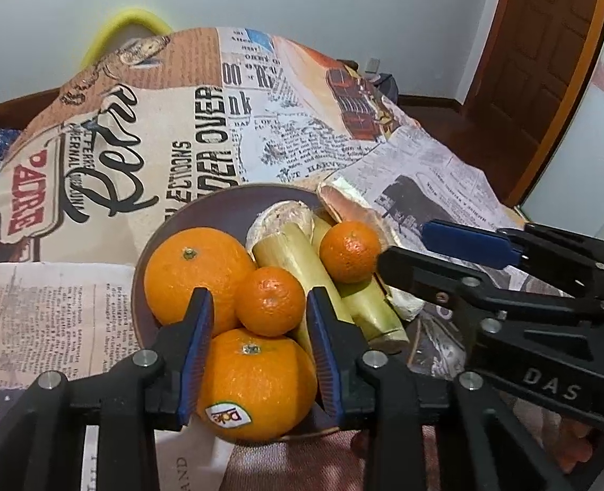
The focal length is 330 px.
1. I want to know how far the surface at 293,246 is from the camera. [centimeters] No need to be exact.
18 cm
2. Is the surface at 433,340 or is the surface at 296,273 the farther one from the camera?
the surface at 433,340
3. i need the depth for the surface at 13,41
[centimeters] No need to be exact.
71 cm
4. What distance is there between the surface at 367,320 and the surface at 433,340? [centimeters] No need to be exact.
7 cm
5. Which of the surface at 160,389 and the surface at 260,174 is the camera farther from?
the surface at 260,174
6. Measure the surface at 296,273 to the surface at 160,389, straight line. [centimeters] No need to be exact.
11 cm
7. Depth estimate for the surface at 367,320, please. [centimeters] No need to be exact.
19 cm
